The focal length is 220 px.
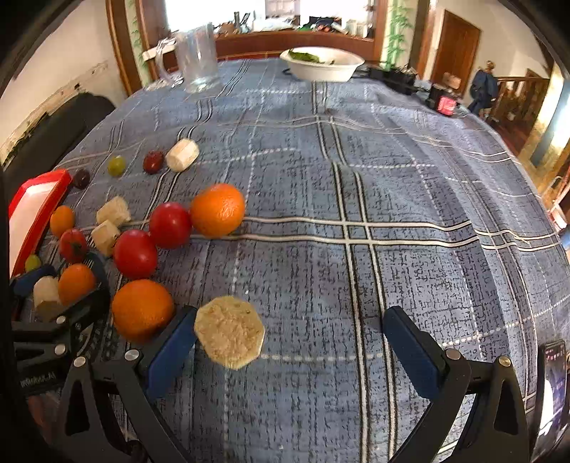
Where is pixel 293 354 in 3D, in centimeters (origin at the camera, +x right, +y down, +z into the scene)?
(0.1, 5.6, 10.2)

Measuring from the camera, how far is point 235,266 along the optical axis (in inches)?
5.08

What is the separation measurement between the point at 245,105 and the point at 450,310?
1.020 feet

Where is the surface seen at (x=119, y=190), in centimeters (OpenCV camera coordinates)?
(-17.7, -5.7, 17.0)

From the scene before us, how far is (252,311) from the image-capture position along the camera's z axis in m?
0.084

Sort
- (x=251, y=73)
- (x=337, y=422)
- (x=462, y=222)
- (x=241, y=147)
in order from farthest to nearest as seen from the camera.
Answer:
1. (x=251, y=73)
2. (x=241, y=147)
3. (x=462, y=222)
4. (x=337, y=422)

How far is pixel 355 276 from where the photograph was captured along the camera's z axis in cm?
12.5

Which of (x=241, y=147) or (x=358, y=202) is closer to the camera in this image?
(x=358, y=202)

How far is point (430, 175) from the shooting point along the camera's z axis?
0.168 metres

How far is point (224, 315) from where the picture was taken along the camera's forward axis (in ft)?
0.263

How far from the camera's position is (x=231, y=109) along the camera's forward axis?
0.806 ft

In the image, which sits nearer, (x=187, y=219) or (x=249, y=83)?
(x=187, y=219)

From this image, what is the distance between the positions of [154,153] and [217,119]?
100mm

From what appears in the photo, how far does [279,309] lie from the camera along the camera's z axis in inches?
4.52

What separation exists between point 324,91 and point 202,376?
330mm

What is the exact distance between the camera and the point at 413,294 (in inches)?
4.60

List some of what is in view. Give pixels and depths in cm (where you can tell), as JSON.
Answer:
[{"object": "orange", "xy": [142, 309], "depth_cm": 8.2}, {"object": "phone", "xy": [554, 388]}]

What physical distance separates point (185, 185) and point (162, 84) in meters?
0.486
